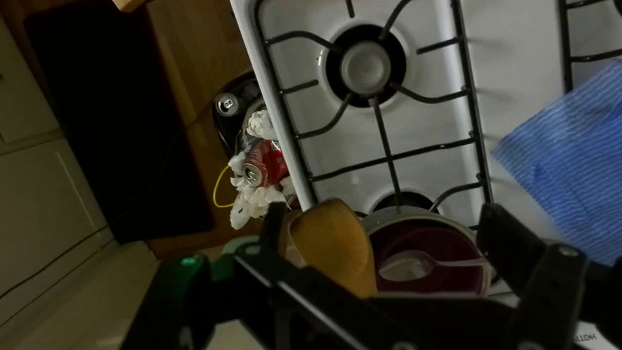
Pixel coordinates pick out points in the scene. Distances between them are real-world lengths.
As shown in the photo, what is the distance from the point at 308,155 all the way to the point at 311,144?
1.7cm

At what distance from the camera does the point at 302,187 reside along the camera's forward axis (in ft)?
1.643

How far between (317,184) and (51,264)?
1.303m

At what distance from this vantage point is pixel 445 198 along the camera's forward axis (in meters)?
0.492

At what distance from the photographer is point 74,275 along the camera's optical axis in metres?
1.387

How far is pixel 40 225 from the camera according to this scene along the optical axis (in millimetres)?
1315

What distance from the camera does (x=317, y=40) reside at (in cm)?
42.7

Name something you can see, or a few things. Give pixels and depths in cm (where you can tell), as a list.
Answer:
- metal spoon (407,266): 41.6 cm
- blade (335,243)

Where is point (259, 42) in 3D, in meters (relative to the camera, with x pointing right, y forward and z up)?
(-0.067, 0.438, 0.166)

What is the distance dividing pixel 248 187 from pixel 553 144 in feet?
1.775

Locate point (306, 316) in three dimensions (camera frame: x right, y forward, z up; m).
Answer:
(-0.002, 0.084, -0.033)

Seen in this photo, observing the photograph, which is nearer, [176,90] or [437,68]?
[437,68]

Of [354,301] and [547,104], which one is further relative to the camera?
[547,104]

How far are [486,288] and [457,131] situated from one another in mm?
195

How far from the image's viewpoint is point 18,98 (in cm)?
136.6

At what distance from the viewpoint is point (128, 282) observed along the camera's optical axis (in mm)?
1519

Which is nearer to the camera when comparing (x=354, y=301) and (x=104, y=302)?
(x=354, y=301)

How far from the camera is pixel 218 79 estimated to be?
1.389 m
